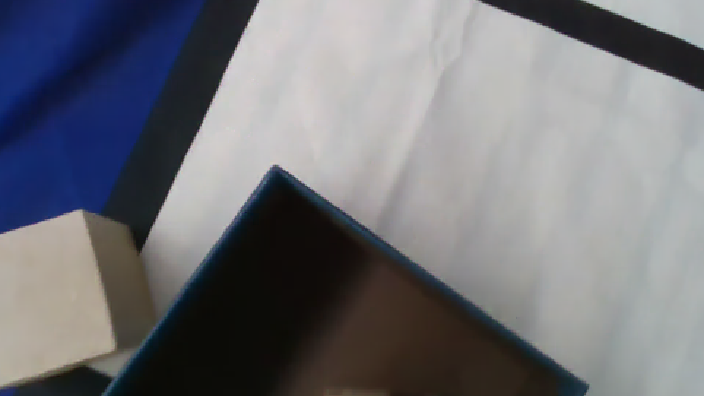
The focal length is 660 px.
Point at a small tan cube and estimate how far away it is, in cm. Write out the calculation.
Location: (51, 306)
Endpoints: (25, 228), (68, 369)
Apparent size = sqrt((68 - 25)^2 + (369 - 228)^2) = 147 px
Real size: about 6.1 cm
Depth = focal length * real size / apparent size = 660 * 6.1 / 147 = 27.4 cm
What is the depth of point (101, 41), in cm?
33.7
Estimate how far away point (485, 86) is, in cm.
33.9
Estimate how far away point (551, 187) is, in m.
0.332
